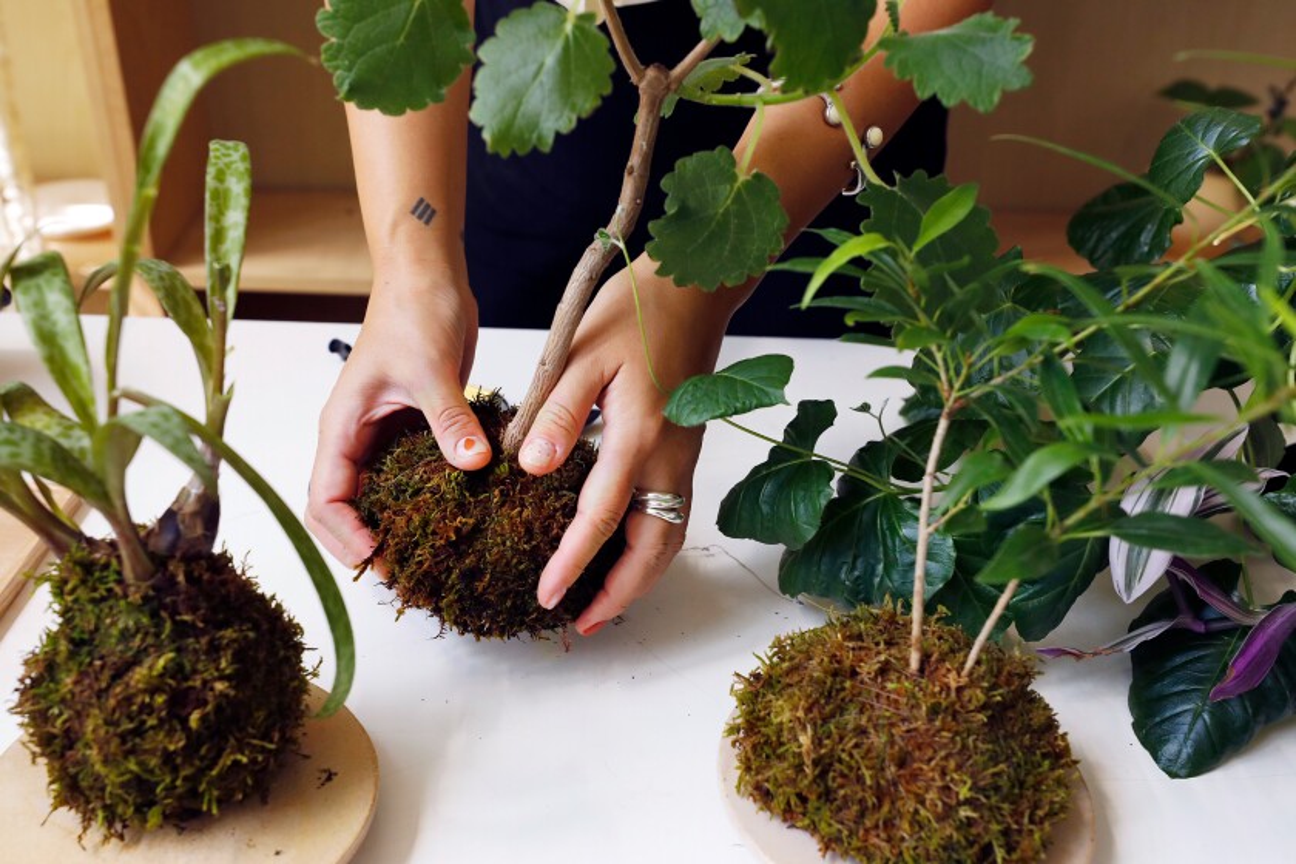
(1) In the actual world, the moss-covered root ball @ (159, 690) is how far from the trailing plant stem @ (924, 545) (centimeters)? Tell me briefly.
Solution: Best guess: 30.6 centimeters.
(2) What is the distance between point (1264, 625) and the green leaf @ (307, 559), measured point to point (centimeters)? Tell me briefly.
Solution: Around 41.4 centimeters.
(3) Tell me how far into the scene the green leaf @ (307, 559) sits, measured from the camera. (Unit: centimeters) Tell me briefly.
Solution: Looks like 67.4 centimeters.
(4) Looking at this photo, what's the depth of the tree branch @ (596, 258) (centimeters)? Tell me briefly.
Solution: Approximately 80.4 centimeters.
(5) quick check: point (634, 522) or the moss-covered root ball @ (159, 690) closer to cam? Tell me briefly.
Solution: The closer one is the moss-covered root ball @ (159, 690).
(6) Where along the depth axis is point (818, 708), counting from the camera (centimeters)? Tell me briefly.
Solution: That's 73.0 centimeters.
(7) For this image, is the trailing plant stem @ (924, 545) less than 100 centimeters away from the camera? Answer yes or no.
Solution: yes
